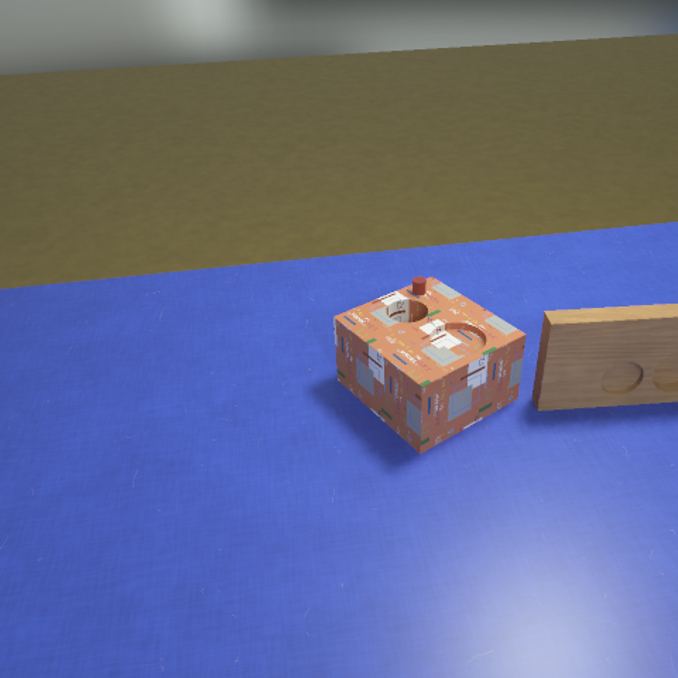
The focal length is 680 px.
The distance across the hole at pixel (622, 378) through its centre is 4.1 centimetres.
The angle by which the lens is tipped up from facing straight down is 55 degrees.
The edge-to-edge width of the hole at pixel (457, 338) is 5.3 centimetres.
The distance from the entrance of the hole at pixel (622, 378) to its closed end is 0.6 centimetres.
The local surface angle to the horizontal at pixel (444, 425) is 90 degrees.
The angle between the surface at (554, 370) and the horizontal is 90 degrees.
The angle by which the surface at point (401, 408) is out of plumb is 0 degrees.
